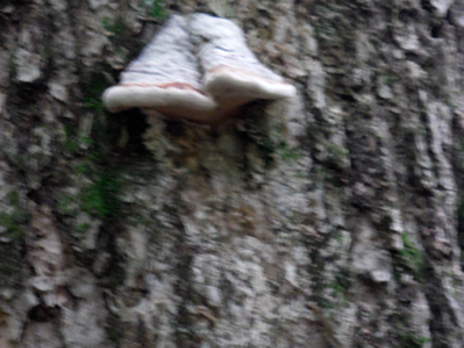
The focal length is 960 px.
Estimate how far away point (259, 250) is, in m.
0.788
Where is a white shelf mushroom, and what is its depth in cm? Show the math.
Location: (196, 72)
Edges: (105, 91), (293, 86)
Span in pixels = √((293 − 105)² + (91 − 86)²) = 188 px
Physical span ≈ 15.0 cm
Distance from the camera = focal length × physical span ÷ span in pixels = 960 × 15.0 ÷ 188 = 76.6 cm
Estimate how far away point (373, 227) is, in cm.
82.8
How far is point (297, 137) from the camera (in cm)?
82.5
